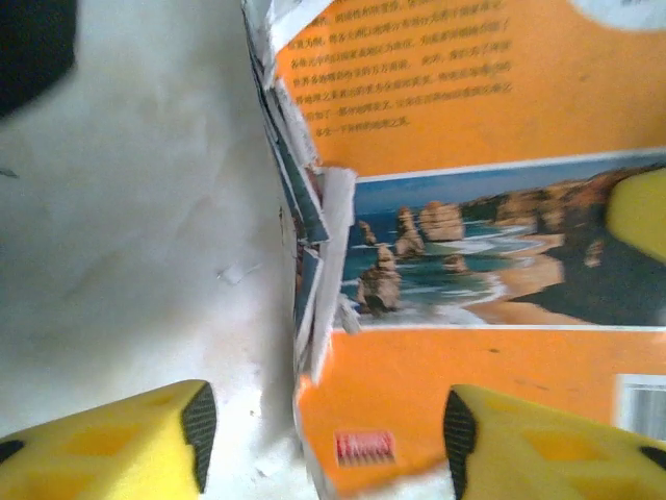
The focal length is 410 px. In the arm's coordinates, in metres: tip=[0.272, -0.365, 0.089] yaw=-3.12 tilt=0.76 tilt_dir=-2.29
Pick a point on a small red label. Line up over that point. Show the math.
Small red label: pixel (364, 449)
Spot straight below the gripper: (226, 356)
Error right in the picture ≈ 0.041 m
Error up in the picture ≈ -0.033 m
Picture right, in the arm's axes = (cos(yaw), sin(yaw)) = (cos(-3.12), sin(-3.12)) = (-1.000, -0.022)
Picture up, in the arm's axes = (-sin(yaw), cos(yaw)) = (0.022, -1.000)
Move = error right × picture right + error up × picture up = 0.041 × (-1.000, -0.022) + (-0.033) × (0.022, -1.000) = (-0.042, 0.032) m
Target = tip + move = (0.272, -0.365) + (-0.042, 0.032) = (0.230, -0.333) m
Distance to move = √((-0.042)² + 0.032²) = 0.053 m
Lined up to begin with (within 0.02 m)? 0.053 ≥ 0.02, so no
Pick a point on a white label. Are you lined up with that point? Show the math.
White label: pixel (640, 407)
Spot straight below the gripper: (226, 356)
Error right in the picture ≈ 0.104 m
Error up in the picture ≈ -0.012 m
Picture right, in the arm's axes = (cos(yaw), sin(yaw)) = (cos(-3.12), sin(-3.12)) = (-1.000, -0.022)
Picture up, in the arm's axes = (-sin(yaw), cos(yaw)) = (0.022, -1.000)
Move = error right × picture right + error up × picture up = 0.104 × (-1.000, -0.022) + (-0.012) × (0.022, -1.000) = (-0.104, 0.010) m
Target = tip + move = (0.272, -0.365) + (-0.104, 0.010) = (0.168, -0.355) m
Distance to move = √((-0.104)² + 0.010²) = 0.104 m
Lined up (within 0.02 m)? 0.104 ≥ 0.02, so no
